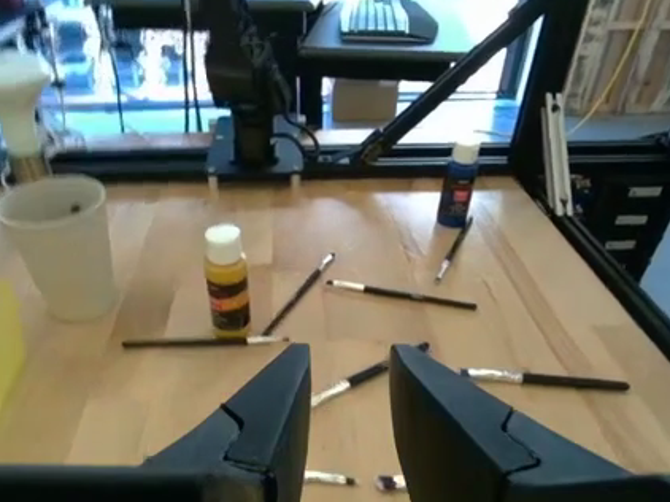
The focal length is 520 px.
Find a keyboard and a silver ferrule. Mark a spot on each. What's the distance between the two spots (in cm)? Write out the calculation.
Keyboard: pixel (385, 18), depth ≈ 110.2 cm
Silver ferrule: pixel (324, 396), depth ≈ 39.1 cm
Gap across the image ≈ 66.8 cm
Depth gap = 110.2 − 39.1 = 71.1 cm
Distance = √(gap across the image² + depth gap²) = √(66.8² + 71.1²) = 97.6 cm
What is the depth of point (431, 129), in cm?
78.8
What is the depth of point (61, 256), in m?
0.411
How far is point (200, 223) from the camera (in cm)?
59.9
